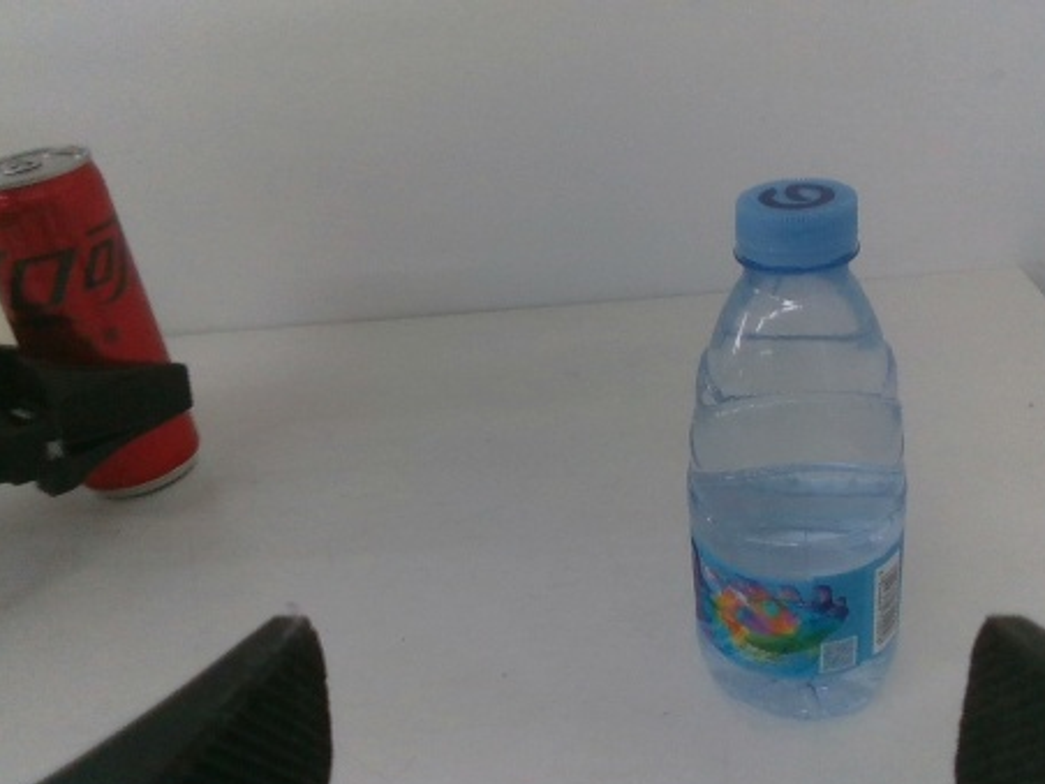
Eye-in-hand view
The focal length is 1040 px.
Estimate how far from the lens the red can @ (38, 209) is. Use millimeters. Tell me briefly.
The range from the camera to the red can @ (38, 209) is 415mm.
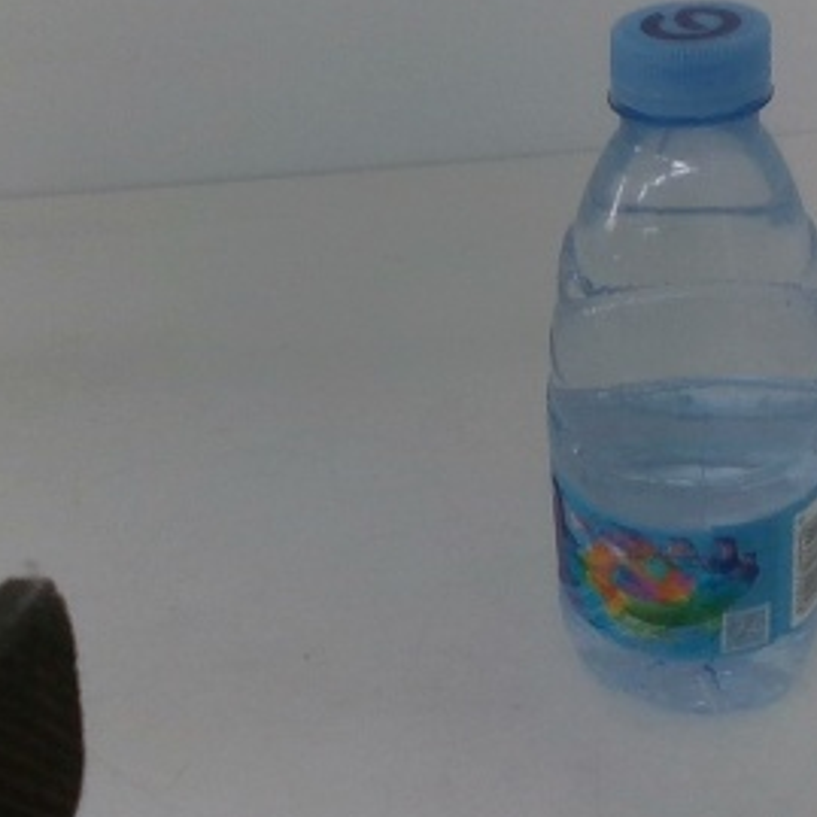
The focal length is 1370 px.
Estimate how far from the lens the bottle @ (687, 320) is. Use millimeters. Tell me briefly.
The range from the camera to the bottle @ (687, 320) is 279mm.
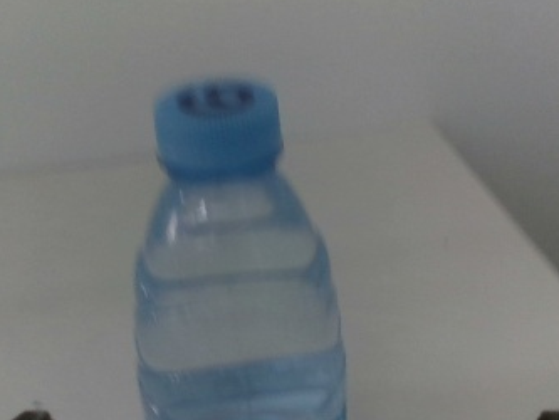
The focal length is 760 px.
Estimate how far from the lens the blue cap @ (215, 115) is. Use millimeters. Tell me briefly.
The range from the camera to the blue cap @ (215, 115) is 169mm.
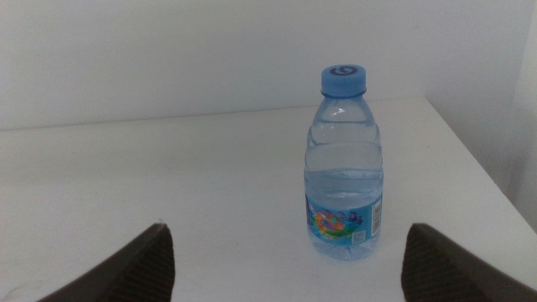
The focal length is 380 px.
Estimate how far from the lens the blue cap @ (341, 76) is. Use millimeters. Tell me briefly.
The range from the camera to the blue cap @ (341, 76) is 253mm.
